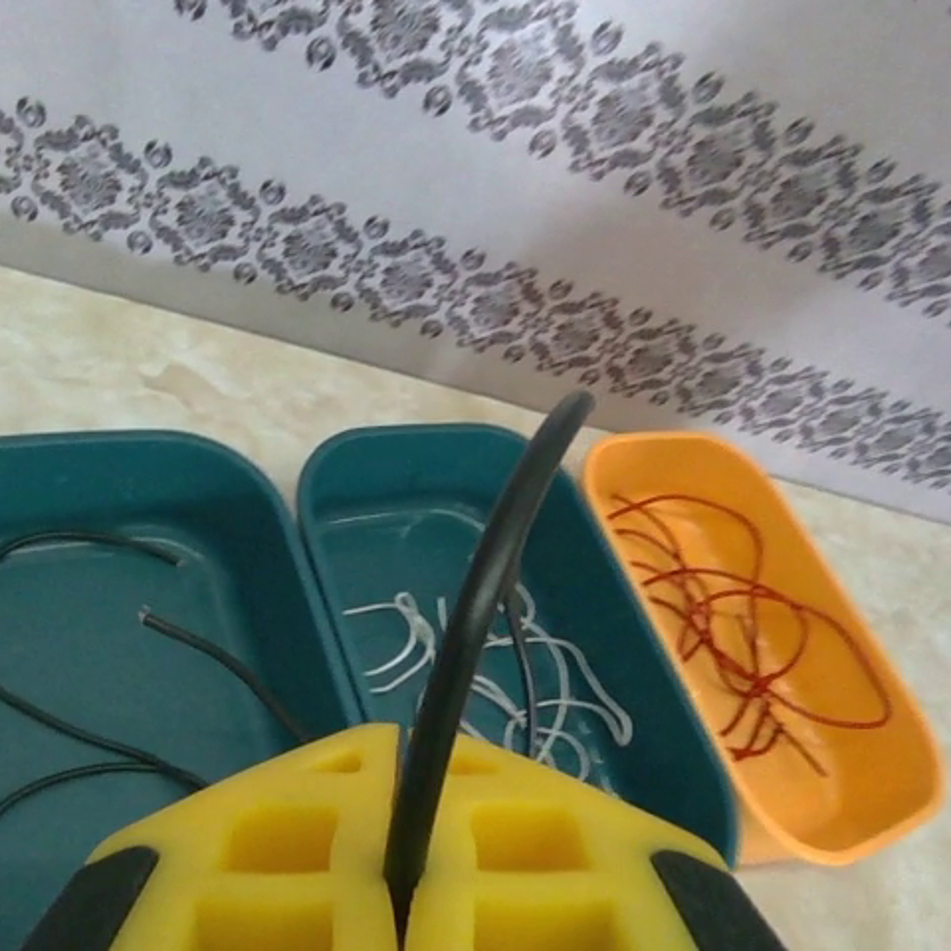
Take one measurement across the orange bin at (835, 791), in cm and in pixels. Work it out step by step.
Actual span ≈ 24.9 cm
Edges: (681, 432), (861, 857)
Span in the image = √((861 − 681)² + (857 − 432)²) = 462 px
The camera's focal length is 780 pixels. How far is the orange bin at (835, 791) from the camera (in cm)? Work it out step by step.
Distance from the camera = focal length × actual span / span in the image = 780 × 24.9 / 462 = 42.0 cm
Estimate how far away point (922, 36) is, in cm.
36.1
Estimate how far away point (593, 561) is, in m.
0.410
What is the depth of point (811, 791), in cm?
44.9
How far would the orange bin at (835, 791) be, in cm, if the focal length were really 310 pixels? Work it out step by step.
Distance from the camera = focal length × actual span / span in the image = 310 × 24.9 / 462 = 16.7 cm
